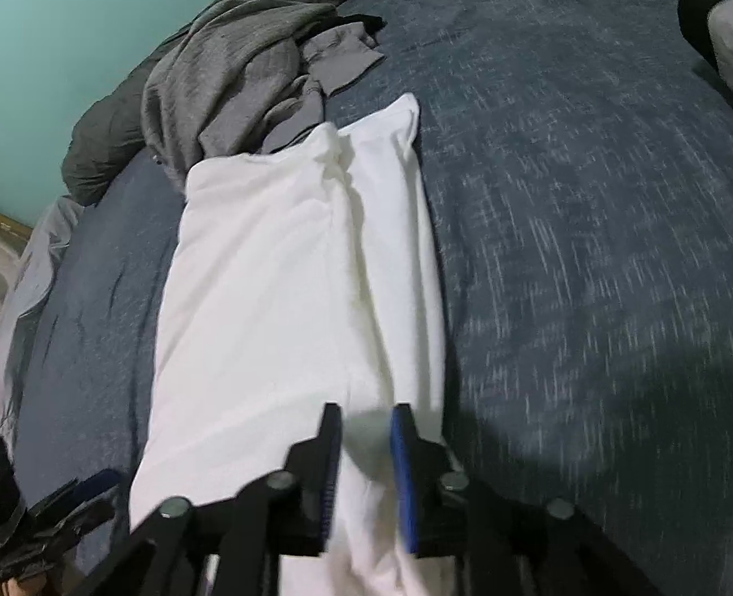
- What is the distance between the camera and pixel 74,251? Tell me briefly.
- From the viewpoint of this photo, pixel 74,251 is 33.1 inches away.
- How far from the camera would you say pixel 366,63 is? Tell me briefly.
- The camera is separated from pixel 366,63 by 12.8 inches.
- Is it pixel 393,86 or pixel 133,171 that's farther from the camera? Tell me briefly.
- Of pixel 393,86 and pixel 133,171, the more distant from the viewpoint is pixel 133,171.
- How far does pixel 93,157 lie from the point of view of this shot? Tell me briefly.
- The camera is separated from pixel 93,157 by 29.2 inches.
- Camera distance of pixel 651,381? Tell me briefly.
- Pixel 651,381 lies at roughly 4.0 inches from the camera.
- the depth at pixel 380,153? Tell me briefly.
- Pixel 380,153 has a depth from the camera of 8.6 inches.
